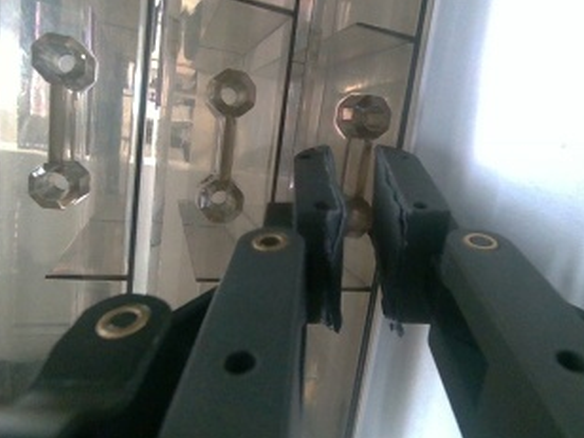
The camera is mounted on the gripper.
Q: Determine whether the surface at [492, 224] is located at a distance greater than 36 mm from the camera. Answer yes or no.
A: yes
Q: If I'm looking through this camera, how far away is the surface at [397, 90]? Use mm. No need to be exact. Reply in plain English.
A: In this image, the depth of the surface at [397, 90] is roughly 107 mm.
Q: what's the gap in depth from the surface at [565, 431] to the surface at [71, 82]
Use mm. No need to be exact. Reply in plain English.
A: Behind the surface at [565, 431], at a greater camera distance, sits the surface at [71, 82], by 52 mm.
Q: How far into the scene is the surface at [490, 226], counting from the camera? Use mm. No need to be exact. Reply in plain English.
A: The distance between the lens and the surface at [490, 226] is 86 mm.
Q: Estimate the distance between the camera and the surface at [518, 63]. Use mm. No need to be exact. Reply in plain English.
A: Seen from the camera, the surface at [518, 63] lies at a depth of 81 mm.
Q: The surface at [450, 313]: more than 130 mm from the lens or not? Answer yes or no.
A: no
